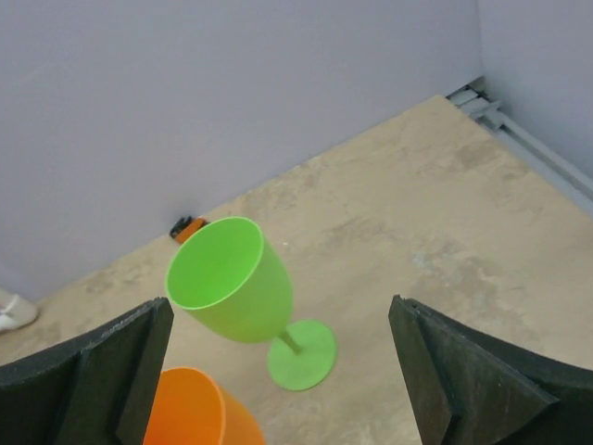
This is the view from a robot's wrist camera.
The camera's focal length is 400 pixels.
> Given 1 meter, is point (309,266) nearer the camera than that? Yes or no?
yes
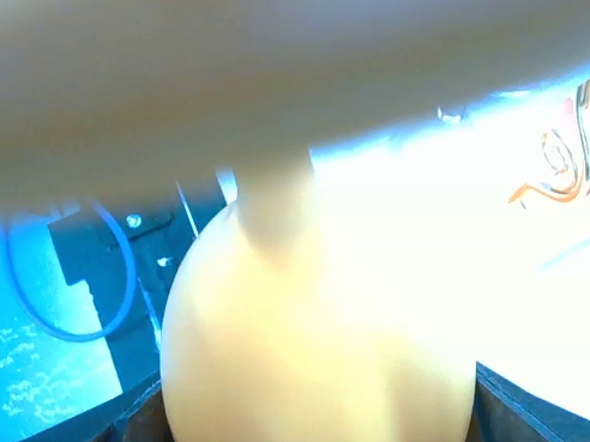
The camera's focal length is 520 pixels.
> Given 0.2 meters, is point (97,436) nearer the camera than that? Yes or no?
yes
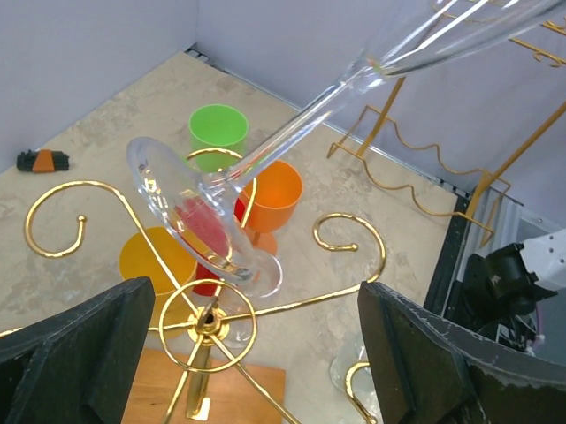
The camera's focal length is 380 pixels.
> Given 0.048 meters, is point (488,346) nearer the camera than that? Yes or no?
no
